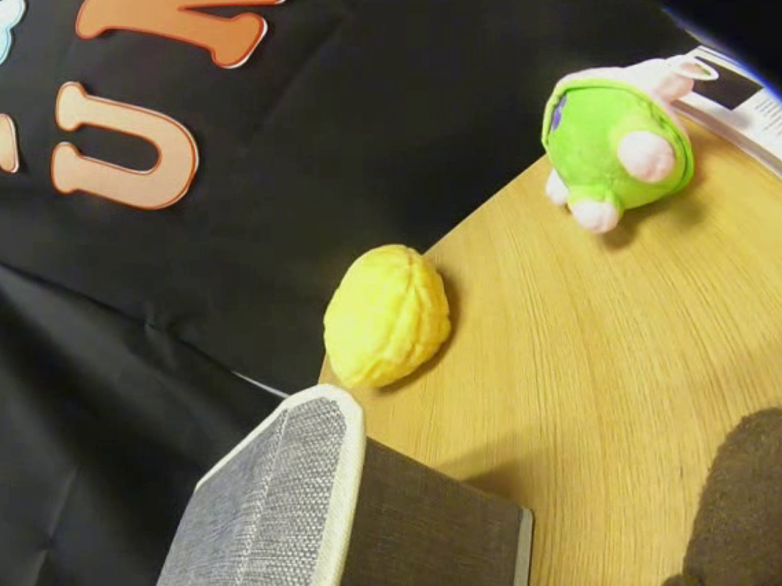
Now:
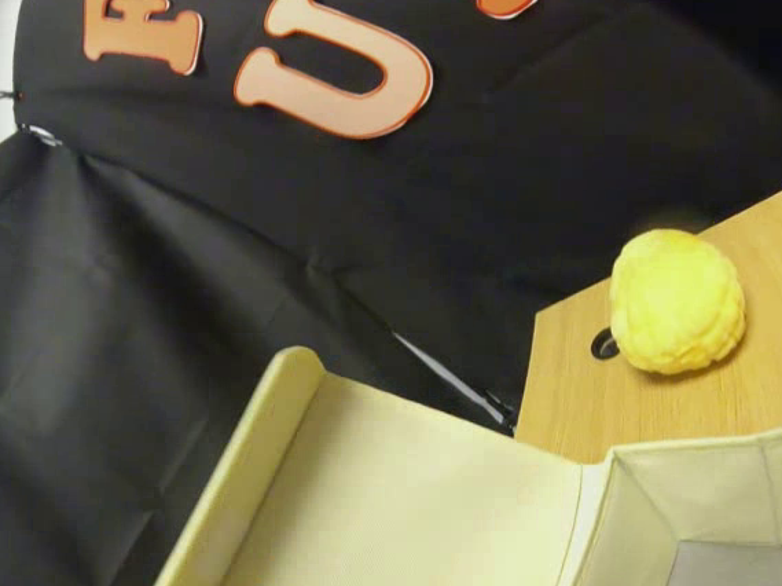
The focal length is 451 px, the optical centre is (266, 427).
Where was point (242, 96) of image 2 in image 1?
[60, 186]
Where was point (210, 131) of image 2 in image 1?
[46, 215]
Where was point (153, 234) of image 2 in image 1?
[16, 314]
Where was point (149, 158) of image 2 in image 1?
[5, 245]
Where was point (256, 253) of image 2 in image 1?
[97, 321]
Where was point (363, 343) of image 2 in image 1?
[203, 386]
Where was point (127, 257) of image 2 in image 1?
out of view
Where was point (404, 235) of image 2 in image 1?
[211, 288]
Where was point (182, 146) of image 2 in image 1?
[26, 234]
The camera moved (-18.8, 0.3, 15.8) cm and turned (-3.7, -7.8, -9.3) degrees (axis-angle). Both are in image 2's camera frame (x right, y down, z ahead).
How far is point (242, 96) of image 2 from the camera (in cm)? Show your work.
In image 1: (60, 186)
Lens distortion: too large to triangulate
Depth by eye ≈ 59.9 cm
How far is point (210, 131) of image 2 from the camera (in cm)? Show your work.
In image 1: (46, 215)
Lens distortion: too large to triangulate
Depth by eye ≈ 71.0 cm
